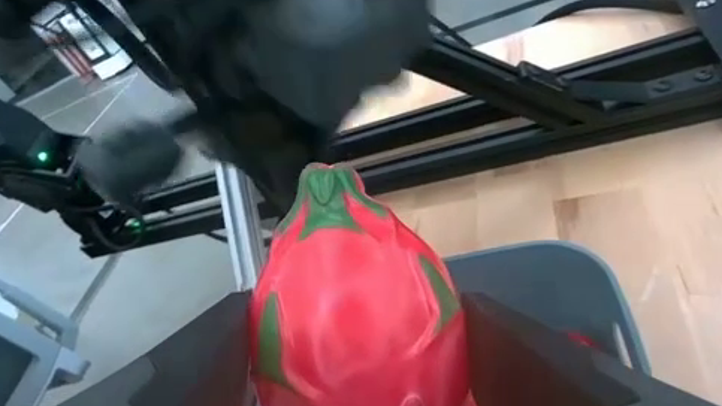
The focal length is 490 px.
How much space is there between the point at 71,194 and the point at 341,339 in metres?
0.471

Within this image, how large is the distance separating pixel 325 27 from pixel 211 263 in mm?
1851

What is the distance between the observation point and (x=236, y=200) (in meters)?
0.352

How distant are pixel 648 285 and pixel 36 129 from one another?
0.504 metres

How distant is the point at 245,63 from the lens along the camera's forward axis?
7.67 inches

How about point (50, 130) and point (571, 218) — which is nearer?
point (571, 218)

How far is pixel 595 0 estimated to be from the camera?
442 mm

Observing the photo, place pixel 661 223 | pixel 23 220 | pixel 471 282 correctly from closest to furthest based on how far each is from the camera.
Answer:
pixel 471 282, pixel 661 223, pixel 23 220

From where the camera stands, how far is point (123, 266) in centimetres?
217.1

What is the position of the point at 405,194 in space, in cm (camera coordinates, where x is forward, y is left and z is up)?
(37.6, -3.3, 0.6)

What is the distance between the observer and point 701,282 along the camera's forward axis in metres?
0.241

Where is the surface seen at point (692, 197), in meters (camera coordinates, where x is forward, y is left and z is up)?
(0.275, -0.176, 0.002)

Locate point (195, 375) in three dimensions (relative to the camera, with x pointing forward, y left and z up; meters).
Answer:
(0.065, 0.023, -0.024)

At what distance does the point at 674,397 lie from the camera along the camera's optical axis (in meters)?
0.064

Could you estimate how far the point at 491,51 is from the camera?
474 millimetres

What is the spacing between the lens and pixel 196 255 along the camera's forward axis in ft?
6.461

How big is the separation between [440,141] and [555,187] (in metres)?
0.101

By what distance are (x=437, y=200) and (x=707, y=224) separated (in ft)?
0.508

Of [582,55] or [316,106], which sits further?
[582,55]

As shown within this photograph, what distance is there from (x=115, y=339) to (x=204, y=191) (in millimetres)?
1630

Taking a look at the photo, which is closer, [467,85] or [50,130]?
[467,85]

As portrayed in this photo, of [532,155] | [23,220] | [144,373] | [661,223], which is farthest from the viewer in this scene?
[23,220]

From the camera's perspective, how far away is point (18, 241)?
9.639 ft
